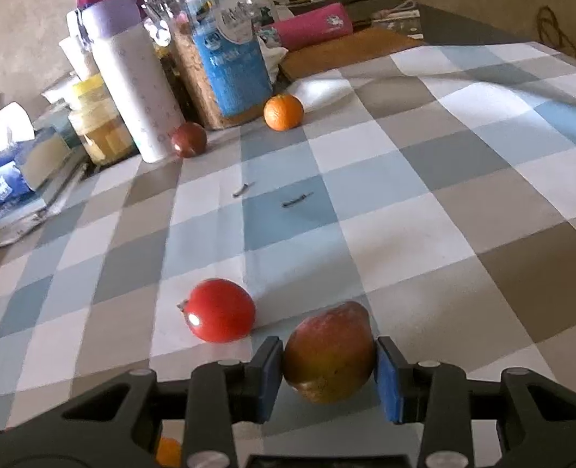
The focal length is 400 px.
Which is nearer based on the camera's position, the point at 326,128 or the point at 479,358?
the point at 479,358

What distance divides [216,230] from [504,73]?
33.7 cm

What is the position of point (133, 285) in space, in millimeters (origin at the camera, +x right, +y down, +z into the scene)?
(-113, 37, 279)

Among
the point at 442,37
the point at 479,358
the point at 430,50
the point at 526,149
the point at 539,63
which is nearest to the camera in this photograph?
the point at 479,358

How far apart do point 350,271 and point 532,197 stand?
0.125 m

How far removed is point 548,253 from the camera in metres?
0.185

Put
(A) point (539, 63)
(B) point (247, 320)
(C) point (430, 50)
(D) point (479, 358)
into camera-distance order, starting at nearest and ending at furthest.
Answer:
(D) point (479, 358) < (B) point (247, 320) < (A) point (539, 63) < (C) point (430, 50)

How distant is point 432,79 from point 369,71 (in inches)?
3.19

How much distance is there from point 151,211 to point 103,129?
0.627 feet

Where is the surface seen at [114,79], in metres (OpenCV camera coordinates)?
(-0.189, -0.164, 0.384)

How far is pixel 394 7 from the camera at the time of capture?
0.749 m

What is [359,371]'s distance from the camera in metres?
0.124

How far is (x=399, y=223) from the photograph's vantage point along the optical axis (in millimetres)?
241

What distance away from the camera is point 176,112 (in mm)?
431

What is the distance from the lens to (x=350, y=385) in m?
0.124

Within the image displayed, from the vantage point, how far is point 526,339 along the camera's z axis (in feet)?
0.511

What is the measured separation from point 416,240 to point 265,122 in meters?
0.228

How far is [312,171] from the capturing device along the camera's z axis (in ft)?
1.045

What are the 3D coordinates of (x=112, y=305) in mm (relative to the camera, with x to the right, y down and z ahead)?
(-127, 50, 270)

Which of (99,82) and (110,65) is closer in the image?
(110,65)

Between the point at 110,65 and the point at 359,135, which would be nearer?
the point at 359,135

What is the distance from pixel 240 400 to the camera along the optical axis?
8.9 cm

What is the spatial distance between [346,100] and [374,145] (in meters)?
0.104
